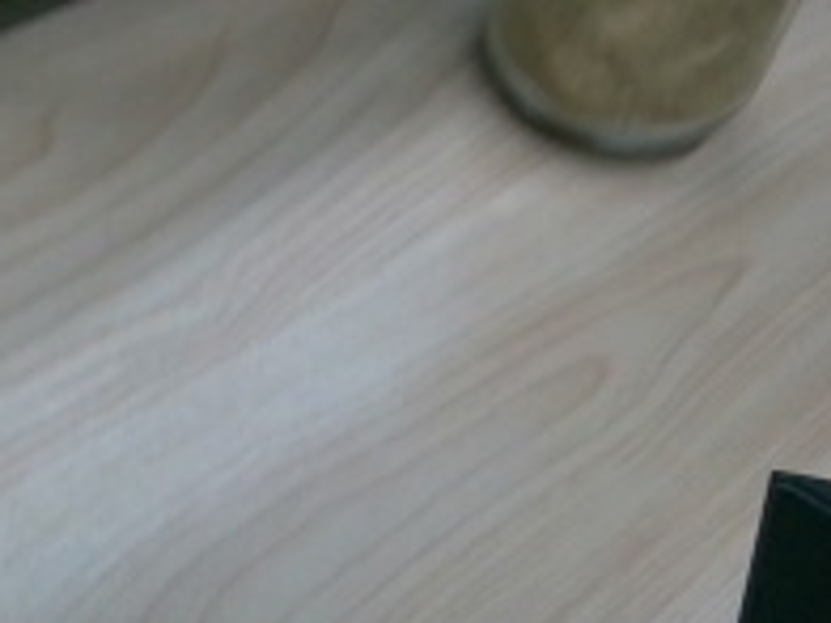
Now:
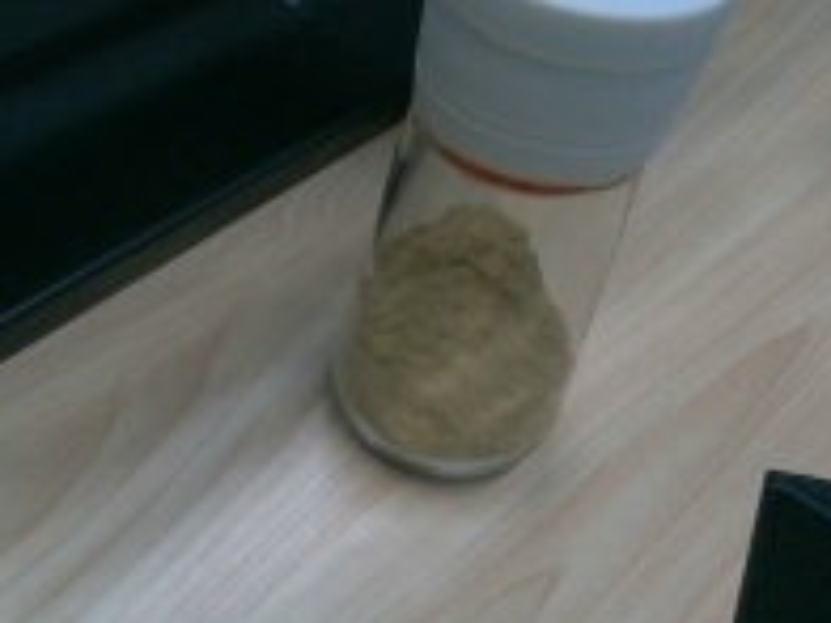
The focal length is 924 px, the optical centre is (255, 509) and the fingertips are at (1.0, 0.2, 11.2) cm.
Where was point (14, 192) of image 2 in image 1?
out of view
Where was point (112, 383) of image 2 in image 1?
[219, 28]
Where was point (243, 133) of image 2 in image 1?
out of view
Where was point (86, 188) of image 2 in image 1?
out of view
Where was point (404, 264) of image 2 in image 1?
out of view
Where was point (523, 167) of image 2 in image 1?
out of view
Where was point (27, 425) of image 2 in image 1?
[119, 62]
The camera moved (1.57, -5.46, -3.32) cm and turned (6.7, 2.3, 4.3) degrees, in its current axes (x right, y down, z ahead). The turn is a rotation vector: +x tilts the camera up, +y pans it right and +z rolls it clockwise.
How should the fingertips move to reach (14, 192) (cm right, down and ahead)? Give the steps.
Match in image 1: out of view, so can't triangulate
Estimated depth ≈ 30.8 cm
Right of the camera = (x - centre x) · depth / focal length = (14 - 255) · 30.8 / 924 = -8.0 cm
Down from the camera = (y - centre y) · depth / focal length = (192 - 509) · 30.8 / 924 = -10.6 cm
Offset = (right, down, depth) - fingertips = (-8.0, -10.6, 30.8) - (1.0, 0.2, 11.2) = (-9.0, -10.8, 19.6) cm
Would the fingertips close on that exact spot? no
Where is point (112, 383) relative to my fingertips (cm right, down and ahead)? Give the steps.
Match in image 1: (219, 28)
Lens distortion: small
With the camera's turn undone = (219, 28) rotated by (-6.7, -2.3, -4.3) degrees = (154, 162)
Parallax in y = 162 - 383 = -221 px
Pixels from centre = 162 - 509 = -347 px
Depth = (focal length · move down - pixels from centre · move ahead) / parallax = (924 · (-5.46) - (-347) · (-3.32)) / (-221) = (-5045.04 - 1152.04) / (-221) = -6197.08 / (-221) = 28.0 cm
Right of the camera = (x - centre x) · depth / focal length = (112 - 255) · 28.0 / 924 = -4.3 cm
Down from the camera = (y - centre y) · depth / focal length = (383 - 509) · 28.0 / 924 = -3.8 cm
Offset = (right, down, depth) - fingertips = (-4.3, -3.8, 28.0) - (1.0, 0.2, 11.2) = (-5.3, -4.0, 16.8) cm
Would the fingertips close on that exact spot? no
